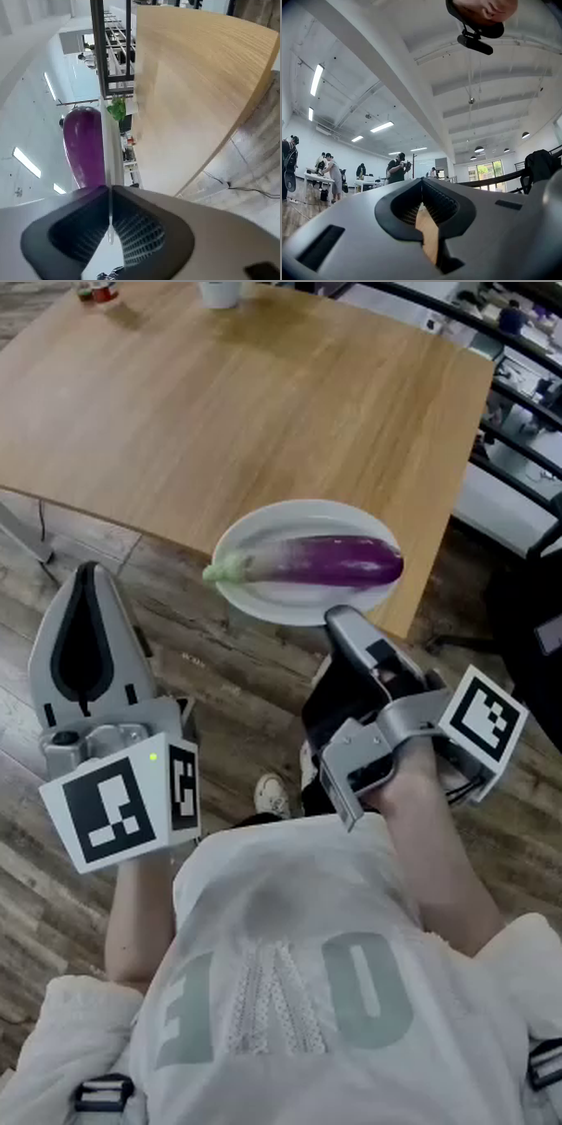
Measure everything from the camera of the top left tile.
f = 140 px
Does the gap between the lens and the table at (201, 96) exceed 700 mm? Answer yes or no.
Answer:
no
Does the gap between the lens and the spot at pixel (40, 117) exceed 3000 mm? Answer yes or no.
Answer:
yes
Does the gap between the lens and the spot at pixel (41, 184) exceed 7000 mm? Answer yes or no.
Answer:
no
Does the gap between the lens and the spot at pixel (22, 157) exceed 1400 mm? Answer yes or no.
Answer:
yes
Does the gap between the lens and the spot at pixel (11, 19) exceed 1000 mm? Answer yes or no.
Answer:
yes
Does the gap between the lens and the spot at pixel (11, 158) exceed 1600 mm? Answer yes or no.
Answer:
yes
